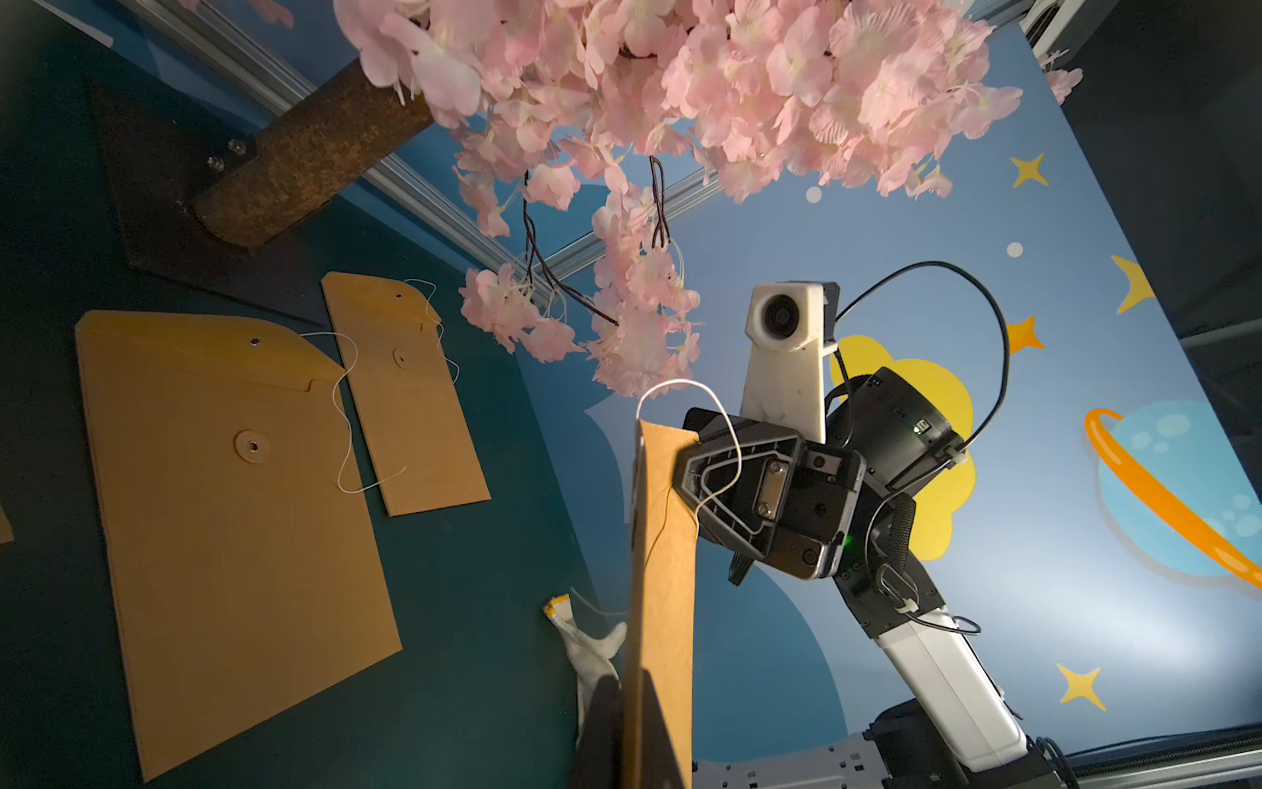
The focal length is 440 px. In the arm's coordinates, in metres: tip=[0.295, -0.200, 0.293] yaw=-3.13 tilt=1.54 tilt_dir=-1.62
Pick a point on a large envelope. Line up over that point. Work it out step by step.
Large envelope: pixel (252, 601)
Where the gripper would land: (622, 680)
Gap right in the picture ~ 0.018 m (measured parallel to the ground, though from here the point appears left of the landing spot)
Gap up in the picture ~ 0.134 m
Picture right, in the arm's axes = (cos(yaw), sin(yaw)) = (cos(-3.13), sin(-3.13)) = (-1.000, -0.012)
Picture up, in the arm's axes = (-sin(yaw), cos(yaw)) = (0.012, -1.000)
Move = gap right * picture right + gap up * picture up = 0.018 * (-1.000, -0.012) + 0.134 * (0.012, -1.000) = (-0.016, -0.134) m
New position = tip + move = (0.295, -0.200) + (-0.016, -0.134) = (0.279, -0.334) m
Distance to move = sqrt((-0.016)**2 + (-0.134)**2) = 0.135 m
Lined up before moving (within 0.02 m)? 0.135 >= 0.02, so no
